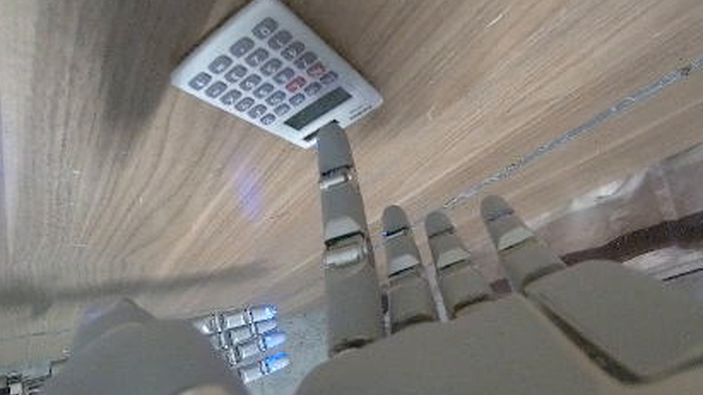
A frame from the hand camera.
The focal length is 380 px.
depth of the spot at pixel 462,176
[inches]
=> Somewhere near 14.0 inches.
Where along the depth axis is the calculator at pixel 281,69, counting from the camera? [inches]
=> Approximately 6.6 inches.
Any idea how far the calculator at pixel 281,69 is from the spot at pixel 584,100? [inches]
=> Close to 8.8 inches.
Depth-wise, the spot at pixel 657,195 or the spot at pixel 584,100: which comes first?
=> That would be the spot at pixel 584,100.
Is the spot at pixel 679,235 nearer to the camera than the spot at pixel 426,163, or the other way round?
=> It's the spot at pixel 426,163.
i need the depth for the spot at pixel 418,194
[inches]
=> The depth is 14.5 inches.
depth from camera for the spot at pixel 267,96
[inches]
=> Roughly 7.2 inches.
